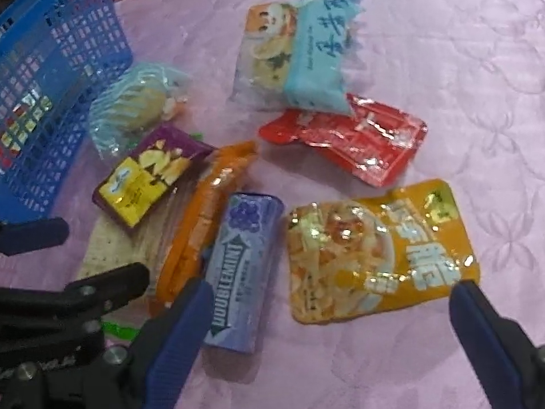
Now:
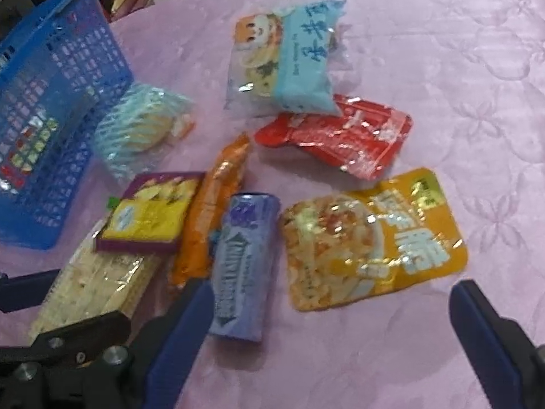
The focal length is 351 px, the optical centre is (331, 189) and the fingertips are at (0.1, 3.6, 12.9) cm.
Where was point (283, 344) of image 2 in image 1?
[280, 356]
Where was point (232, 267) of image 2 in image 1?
[228, 272]
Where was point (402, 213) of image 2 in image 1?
[415, 225]
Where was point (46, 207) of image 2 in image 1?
[33, 191]
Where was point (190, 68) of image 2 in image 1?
[195, 54]
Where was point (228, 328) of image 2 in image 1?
[220, 337]
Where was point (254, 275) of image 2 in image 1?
[252, 282]
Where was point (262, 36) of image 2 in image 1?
[275, 26]
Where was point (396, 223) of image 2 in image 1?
[407, 235]
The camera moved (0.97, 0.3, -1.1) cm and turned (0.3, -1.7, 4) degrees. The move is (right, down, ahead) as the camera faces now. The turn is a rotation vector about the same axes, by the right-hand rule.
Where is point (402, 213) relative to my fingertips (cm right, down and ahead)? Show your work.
Match in image 1: (415, 225)
Lens distortion: small
With the camera's turn undone = (415, 225) rotated by (-0.3, 1.7, -4) degrees = (429, 221)
Shift in x = 429 - 402 = 27 px
Pixels from centre = 429 - 331 = 98 px
Depth = (focal length * move right - pixels from centre * move ahead) / shift = (351 * 0.97 - 98 * (-1.1)) / 27 = (340.47 - (-107.8)) / 27 = 448.27 / 27 = 16.6 cm
Right of the camera = (x - centre x) * depth / focal length = (402 - 331) * 16.6 / 351 = 3.4 cm
Down from the camera = (y - centre y) * depth / focal length = (213 - 189) * 16.6 / 351 = 1.1 cm
From the fingertips = (right, down, depth) - fingertips = (3.4, 1.1, 16.6) - (0.1, 3.6, 12.9) = (3.3, -2.5, 3.7) cm
Between the fingers? no
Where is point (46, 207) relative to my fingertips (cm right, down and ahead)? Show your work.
Match in image 1: (33, 191)
Lens distortion: too large to triangulate
Depth by eye ≈ 21.1 cm
Right of the camera ≈ -22.7 cm
Down from the camera ≈ 1.5 cm
From the fingertips = (right, down, depth) - fingertips = (-22.7, 1.5, 21.1) - (0.1, 3.6, 12.9) = (-22.8, -2.1, 8.2) cm
Between the fingers? no
